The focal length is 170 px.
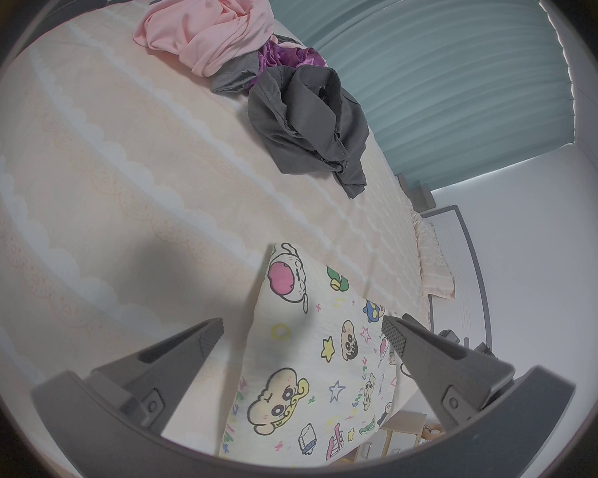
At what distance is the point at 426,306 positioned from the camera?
92.7 centimetres

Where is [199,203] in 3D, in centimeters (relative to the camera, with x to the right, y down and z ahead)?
(-7.7, -2.7, 11.9)

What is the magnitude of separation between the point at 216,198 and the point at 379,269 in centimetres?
35.5

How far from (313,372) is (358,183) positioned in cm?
32.4

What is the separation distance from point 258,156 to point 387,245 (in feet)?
1.395

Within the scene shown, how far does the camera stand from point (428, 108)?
901mm

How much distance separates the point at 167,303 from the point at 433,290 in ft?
4.256

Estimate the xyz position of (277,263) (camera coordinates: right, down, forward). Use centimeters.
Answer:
(-1.8, 2.0, 13.9)

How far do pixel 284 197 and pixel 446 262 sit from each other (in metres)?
1.568

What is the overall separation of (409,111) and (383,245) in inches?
52.43

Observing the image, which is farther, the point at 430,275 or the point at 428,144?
the point at 428,144

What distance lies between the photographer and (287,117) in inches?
5.77

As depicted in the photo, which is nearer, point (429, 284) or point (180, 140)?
point (180, 140)

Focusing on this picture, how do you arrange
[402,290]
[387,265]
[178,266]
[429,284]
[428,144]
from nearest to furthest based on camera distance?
[178,266], [387,265], [402,290], [429,284], [428,144]

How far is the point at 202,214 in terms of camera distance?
0.119 metres

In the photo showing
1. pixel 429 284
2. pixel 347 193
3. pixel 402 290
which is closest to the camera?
pixel 347 193

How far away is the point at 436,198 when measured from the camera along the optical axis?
1454mm

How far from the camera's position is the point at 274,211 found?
0.175 metres

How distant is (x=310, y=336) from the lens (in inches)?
4.64

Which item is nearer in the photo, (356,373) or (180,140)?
(180,140)

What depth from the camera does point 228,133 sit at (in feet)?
0.503

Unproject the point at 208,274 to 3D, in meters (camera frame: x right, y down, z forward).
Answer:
(-0.065, 0.025, 0.112)

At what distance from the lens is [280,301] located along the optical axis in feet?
0.396
